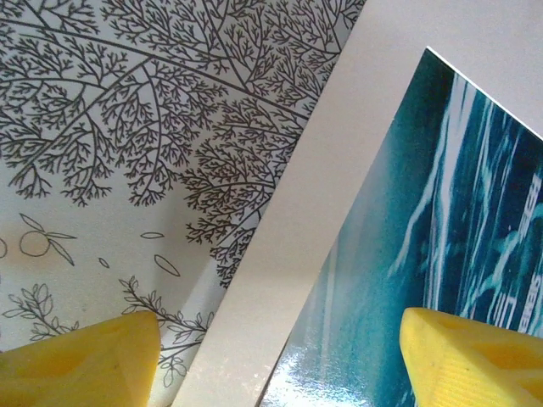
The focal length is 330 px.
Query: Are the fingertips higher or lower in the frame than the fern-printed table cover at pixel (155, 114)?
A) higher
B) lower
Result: B
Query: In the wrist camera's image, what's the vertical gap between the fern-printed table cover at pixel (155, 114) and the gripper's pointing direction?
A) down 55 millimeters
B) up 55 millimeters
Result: B
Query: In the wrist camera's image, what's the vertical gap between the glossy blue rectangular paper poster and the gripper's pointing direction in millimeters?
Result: Up 11 millimeters
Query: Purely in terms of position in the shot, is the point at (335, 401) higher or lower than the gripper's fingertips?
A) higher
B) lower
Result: B
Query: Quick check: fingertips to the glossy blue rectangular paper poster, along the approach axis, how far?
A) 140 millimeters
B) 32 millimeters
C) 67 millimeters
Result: B
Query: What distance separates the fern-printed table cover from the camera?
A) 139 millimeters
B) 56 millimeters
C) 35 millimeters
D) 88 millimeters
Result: D
